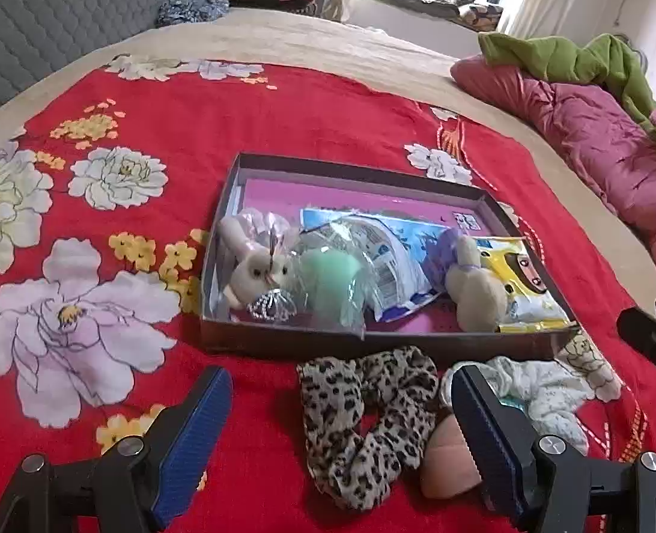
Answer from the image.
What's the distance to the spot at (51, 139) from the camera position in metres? 0.328 metres
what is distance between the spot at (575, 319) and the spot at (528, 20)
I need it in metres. 3.132 metres
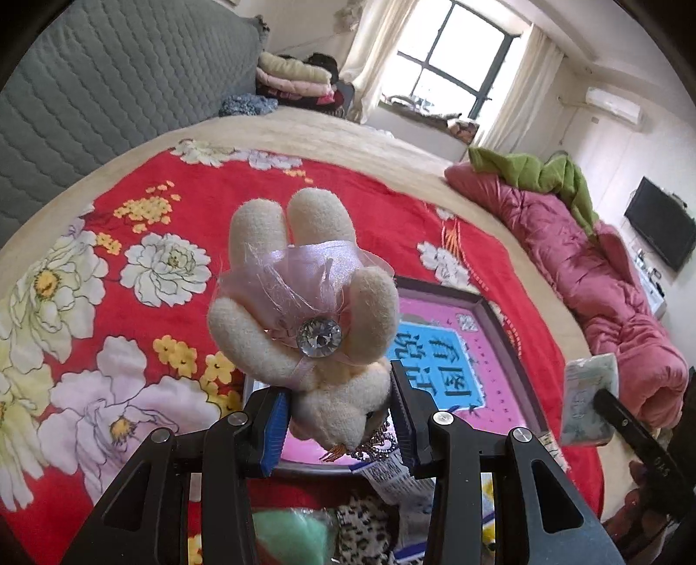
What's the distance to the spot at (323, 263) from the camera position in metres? 0.084 metres
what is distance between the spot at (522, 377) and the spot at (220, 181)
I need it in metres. 0.535 metres
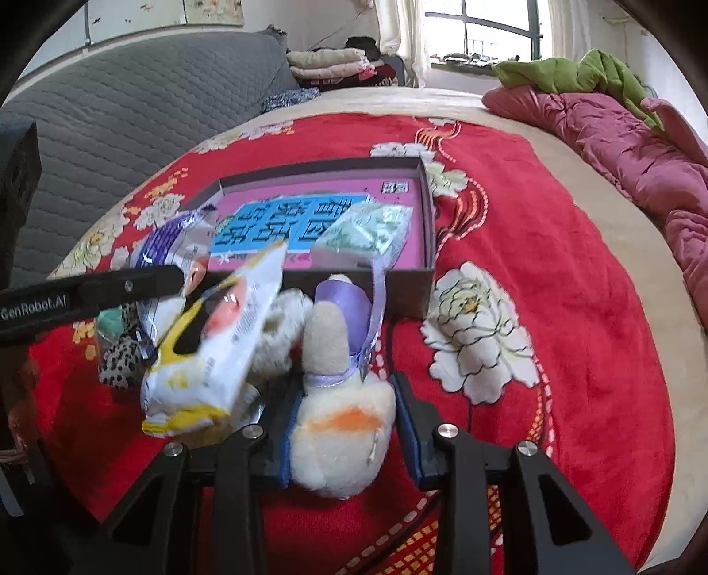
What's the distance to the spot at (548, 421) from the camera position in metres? 0.098 metres
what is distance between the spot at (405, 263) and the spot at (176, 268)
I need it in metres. 0.154 metres
